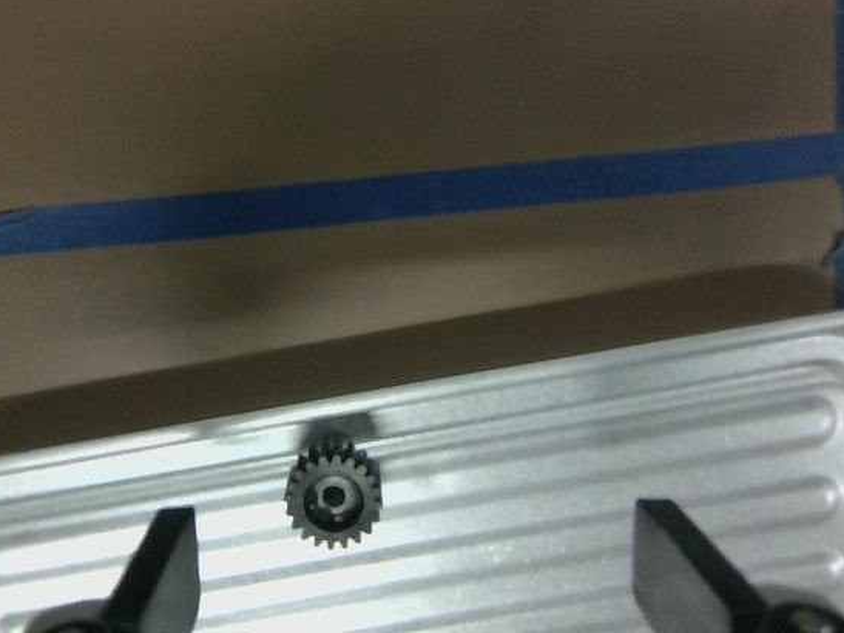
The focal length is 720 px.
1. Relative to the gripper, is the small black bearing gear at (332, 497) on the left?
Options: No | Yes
Yes
